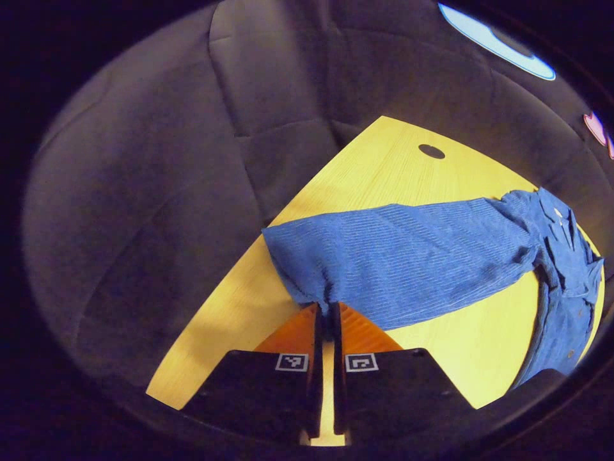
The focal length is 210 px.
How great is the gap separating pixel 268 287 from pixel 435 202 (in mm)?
217

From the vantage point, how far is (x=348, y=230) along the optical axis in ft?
0.597

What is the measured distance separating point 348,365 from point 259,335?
9.6cm

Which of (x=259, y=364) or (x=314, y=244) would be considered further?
(x=314, y=244)

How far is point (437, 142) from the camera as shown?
1.033 feet

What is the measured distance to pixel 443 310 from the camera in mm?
128

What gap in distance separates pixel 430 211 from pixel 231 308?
22.6 centimetres

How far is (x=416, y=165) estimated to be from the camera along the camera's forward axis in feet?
0.856

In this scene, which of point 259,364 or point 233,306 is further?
point 233,306

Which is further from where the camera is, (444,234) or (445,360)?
(444,234)

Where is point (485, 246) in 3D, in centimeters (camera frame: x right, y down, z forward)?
(19.2, 1.8, 15.9)

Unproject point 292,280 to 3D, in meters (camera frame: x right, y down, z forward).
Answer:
(-0.012, 0.045, 0.157)

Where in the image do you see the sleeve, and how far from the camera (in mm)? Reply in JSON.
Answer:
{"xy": [416, 256], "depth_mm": 163}

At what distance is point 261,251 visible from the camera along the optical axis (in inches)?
7.09

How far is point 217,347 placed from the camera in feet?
0.416

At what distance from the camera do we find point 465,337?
0.112 m

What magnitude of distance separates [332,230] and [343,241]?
0.016 metres

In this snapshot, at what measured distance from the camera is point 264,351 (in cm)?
7.8

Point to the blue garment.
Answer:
(563,282)
